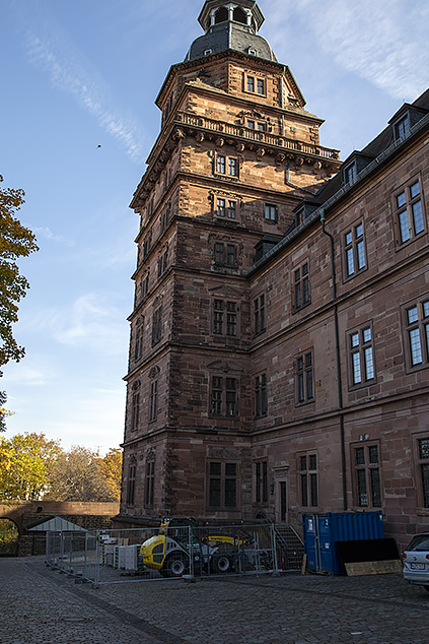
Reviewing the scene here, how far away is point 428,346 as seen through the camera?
17438mm

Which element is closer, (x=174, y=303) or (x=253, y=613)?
(x=253, y=613)

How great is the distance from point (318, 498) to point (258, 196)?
17.9 meters

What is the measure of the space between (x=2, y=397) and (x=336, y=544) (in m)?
12.4

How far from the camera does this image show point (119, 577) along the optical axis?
64.6 ft

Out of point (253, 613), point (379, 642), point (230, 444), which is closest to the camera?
point (379, 642)

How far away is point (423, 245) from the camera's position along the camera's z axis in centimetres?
1806

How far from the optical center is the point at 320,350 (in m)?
23.4

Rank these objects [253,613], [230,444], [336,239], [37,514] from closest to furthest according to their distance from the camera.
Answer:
[253,613] → [336,239] → [230,444] → [37,514]

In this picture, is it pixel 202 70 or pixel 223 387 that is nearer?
pixel 223 387

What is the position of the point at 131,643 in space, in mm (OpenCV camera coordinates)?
(-1245, 4808, 9004)

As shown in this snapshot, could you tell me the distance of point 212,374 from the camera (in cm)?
2976

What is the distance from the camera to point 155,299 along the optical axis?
33.7 m

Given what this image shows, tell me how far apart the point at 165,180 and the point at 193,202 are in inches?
174

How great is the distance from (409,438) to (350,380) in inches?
149

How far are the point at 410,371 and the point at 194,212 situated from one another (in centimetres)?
1737

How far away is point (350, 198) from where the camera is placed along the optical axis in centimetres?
2230

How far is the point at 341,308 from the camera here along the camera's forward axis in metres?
22.2

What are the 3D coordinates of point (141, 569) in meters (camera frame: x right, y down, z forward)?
(-2.44, 8.26, 19.99)

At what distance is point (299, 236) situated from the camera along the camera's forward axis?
25944 mm

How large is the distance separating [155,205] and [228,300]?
9.86 metres

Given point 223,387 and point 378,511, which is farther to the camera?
point 223,387

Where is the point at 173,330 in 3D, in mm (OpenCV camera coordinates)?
(-2043, 421, 29532)
